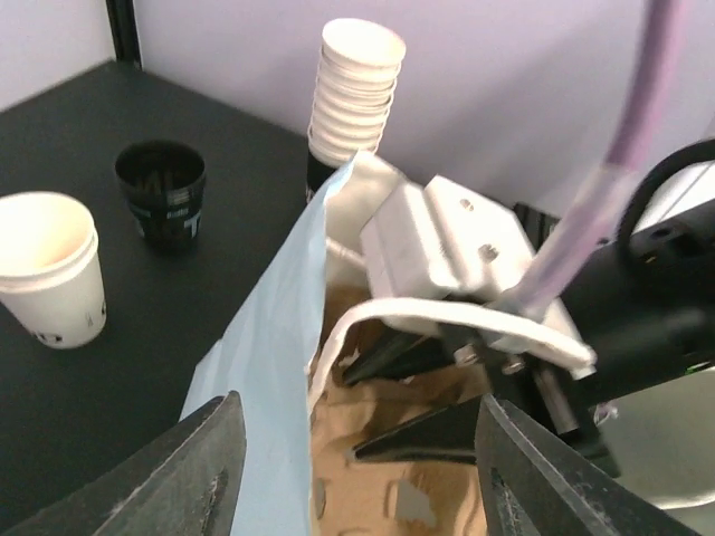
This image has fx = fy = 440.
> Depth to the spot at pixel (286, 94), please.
About 28.7 inches from the camera.
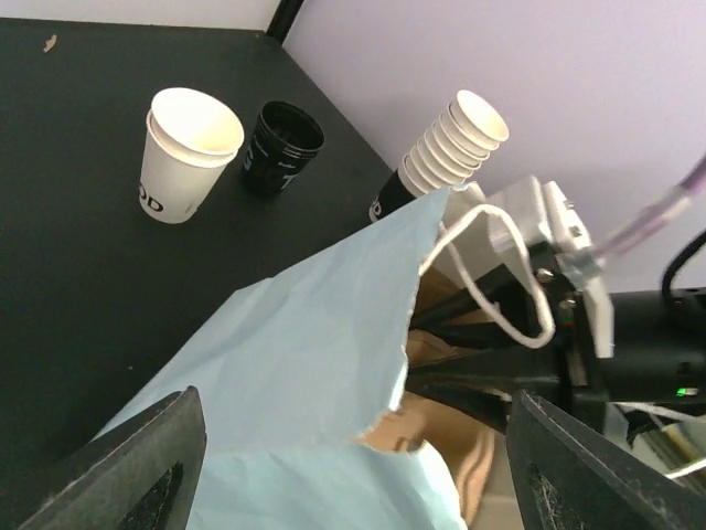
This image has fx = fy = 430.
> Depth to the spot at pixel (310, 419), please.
About 8.2 inches from the camera.
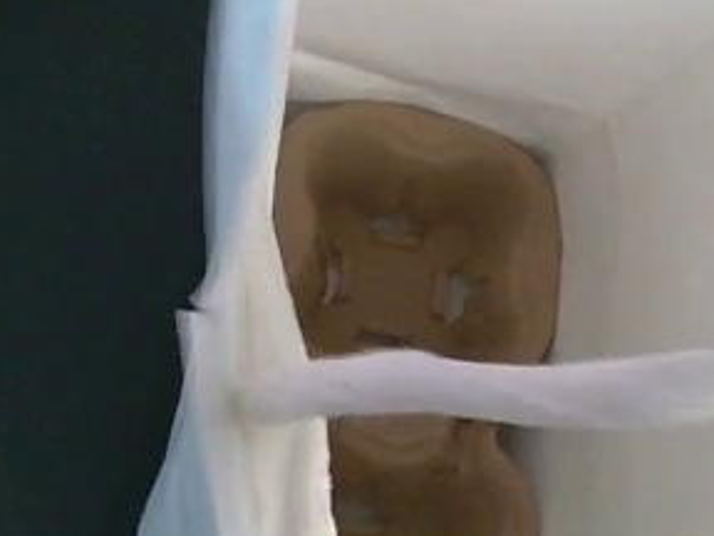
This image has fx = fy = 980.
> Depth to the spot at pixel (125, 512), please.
About 13.6 inches from the camera.
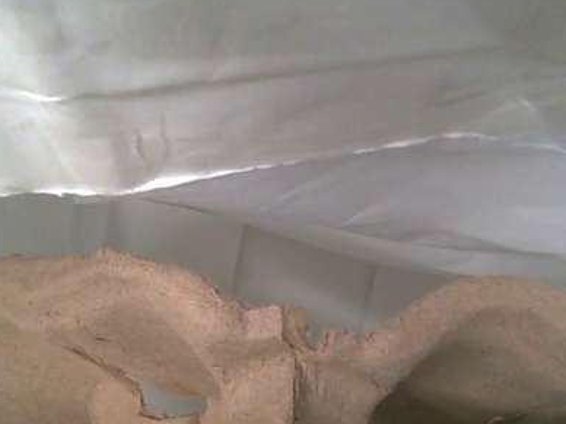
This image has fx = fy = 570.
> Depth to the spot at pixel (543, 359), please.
About 3.8 inches from the camera.
